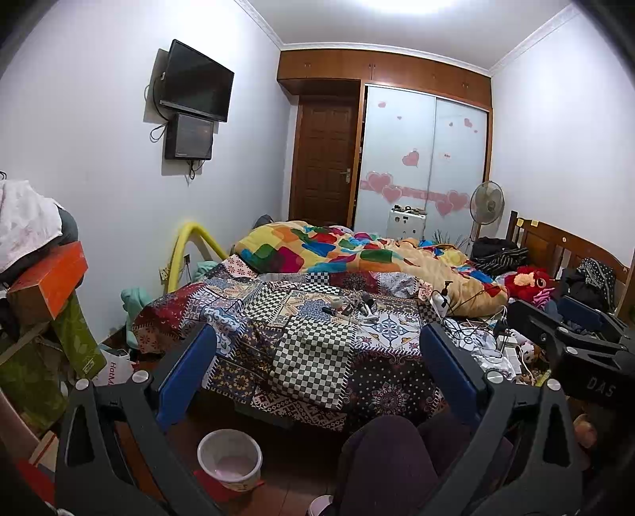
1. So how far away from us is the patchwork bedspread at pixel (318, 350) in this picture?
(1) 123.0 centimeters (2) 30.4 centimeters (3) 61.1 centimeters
3
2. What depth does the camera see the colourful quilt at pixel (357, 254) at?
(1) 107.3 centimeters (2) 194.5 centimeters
1
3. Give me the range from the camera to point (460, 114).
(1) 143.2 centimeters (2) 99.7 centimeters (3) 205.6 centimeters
3
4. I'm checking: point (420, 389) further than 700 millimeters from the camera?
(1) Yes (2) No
2
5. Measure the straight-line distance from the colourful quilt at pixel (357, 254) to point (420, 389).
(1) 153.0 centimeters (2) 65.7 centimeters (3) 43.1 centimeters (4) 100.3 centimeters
2
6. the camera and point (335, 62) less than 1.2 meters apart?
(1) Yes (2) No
2
